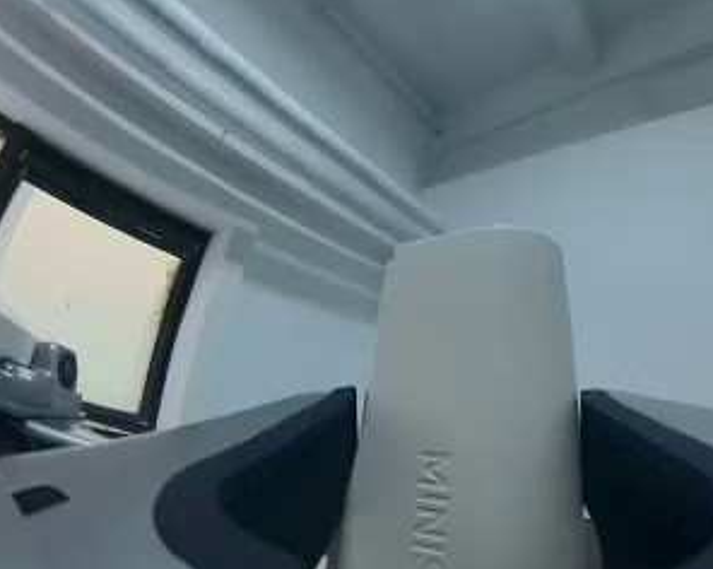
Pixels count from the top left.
* **the case at (449, 507) depth (from camera):** 0.09 m.
* **farther object (the spot at pixel (319, 13) | the spot at pixel (572, 8)):** The spot at pixel (319, 13).
* **greater camera distance (the spot at pixel (270, 184), the spot at pixel (538, 288)):** The spot at pixel (270, 184).
* **the spot at pixel (157, 379) or the spot at pixel (165, 80) in front:** The spot at pixel (165, 80).
* **the spot at pixel (287, 22) distance from viewpoint:** 1.90 m.
* **line length the case at (449, 507) to the spot at pixel (270, 184):** 1.84 m.
